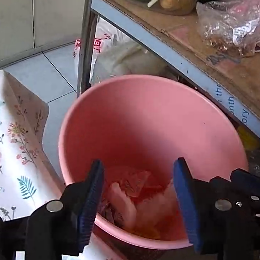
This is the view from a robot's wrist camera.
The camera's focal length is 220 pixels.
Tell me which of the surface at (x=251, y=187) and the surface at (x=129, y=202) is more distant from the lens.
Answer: the surface at (x=129, y=202)
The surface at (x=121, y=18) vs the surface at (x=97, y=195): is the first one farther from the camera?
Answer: yep
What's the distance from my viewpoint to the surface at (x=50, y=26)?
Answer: about 0.911m
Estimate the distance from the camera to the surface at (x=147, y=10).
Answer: about 0.388m
